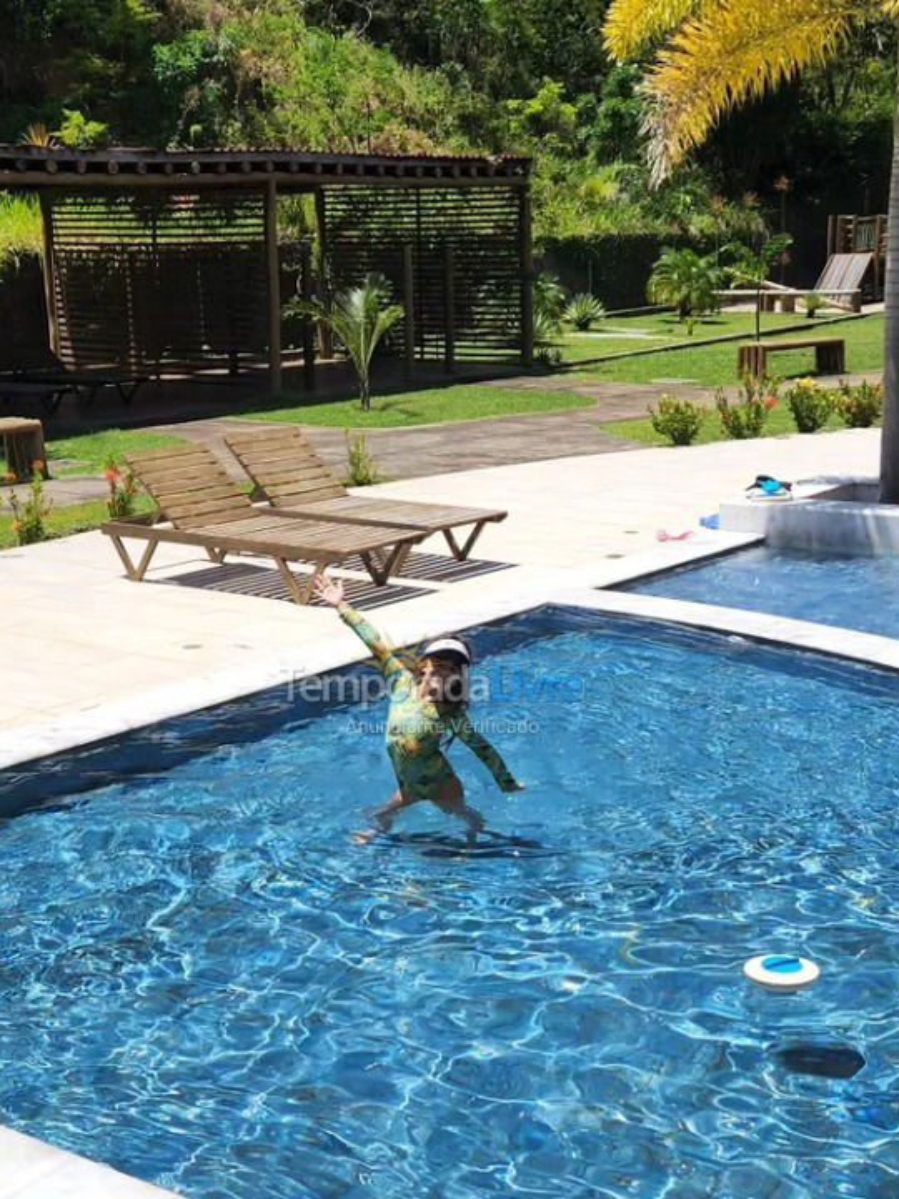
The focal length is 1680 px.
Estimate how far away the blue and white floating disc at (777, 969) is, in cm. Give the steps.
Opposite edges: (742, 971), (821, 971)
Physical span ≈ 25.5 cm
Span in the image = 821 − 742 = 79 px
Depth = focal length × physical span / span in the image = 1680 × 25.5 / 79 = 542.3 cm
